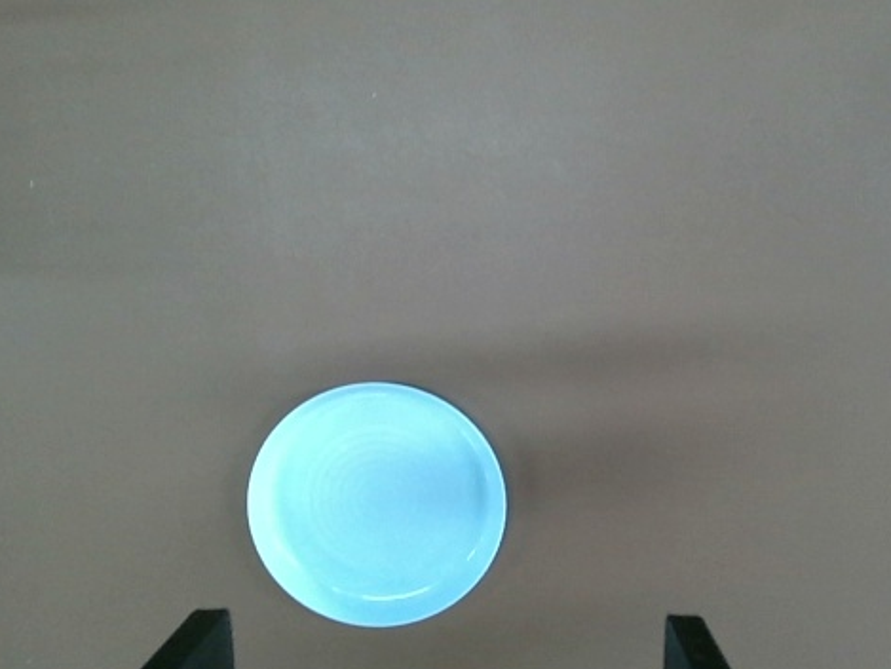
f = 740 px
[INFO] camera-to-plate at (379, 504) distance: 543 millimetres
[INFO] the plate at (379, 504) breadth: 188 millimetres
